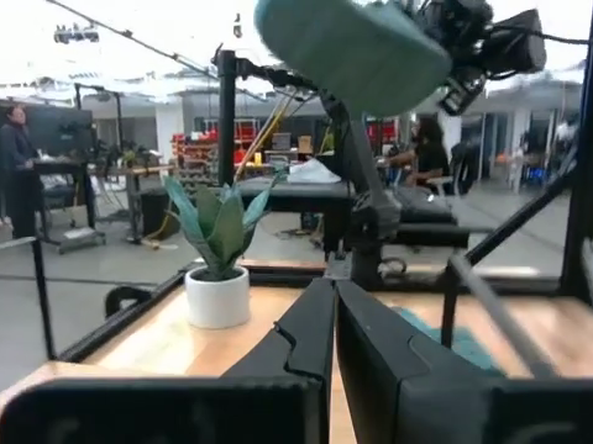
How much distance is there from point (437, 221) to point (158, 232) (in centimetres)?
386.4

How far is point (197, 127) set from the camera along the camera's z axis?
475.3 centimetres

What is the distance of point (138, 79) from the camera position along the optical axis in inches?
182.09

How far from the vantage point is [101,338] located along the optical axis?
0.567 m

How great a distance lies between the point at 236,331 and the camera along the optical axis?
24.17 inches

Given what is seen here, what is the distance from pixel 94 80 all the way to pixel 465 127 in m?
4.146

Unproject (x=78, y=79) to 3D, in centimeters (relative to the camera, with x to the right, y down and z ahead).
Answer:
(-251.2, -164.2, 458.2)

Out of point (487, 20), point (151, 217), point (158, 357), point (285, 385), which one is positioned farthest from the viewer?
point (151, 217)

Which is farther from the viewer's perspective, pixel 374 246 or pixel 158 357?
pixel 374 246

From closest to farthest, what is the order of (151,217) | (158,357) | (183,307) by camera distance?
(158,357), (183,307), (151,217)

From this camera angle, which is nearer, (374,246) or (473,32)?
(473,32)

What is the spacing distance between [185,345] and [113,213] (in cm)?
460.7

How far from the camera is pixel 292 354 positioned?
0.211 feet

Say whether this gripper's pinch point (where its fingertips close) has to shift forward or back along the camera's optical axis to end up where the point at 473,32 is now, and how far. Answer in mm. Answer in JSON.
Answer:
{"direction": "forward", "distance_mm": 351}

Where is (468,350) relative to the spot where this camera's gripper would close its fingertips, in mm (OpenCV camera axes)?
(226, 157, 434)

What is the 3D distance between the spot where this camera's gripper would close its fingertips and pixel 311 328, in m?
0.036

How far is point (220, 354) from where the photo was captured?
54.9cm

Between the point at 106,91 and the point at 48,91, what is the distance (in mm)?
655

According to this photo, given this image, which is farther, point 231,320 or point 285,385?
point 231,320

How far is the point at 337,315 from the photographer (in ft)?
0.287

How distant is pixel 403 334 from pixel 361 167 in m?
0.647

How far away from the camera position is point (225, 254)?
0.630 metres

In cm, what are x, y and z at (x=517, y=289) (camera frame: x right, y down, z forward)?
(41.2, 12.6, 74.3)

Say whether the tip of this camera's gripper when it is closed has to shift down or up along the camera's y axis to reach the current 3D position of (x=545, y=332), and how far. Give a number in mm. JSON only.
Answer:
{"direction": "down", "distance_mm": 147}

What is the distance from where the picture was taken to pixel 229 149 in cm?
105.5

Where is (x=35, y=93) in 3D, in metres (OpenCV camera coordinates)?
(-3.003, -1.482, 4.562)

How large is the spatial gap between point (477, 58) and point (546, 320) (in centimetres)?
42.7
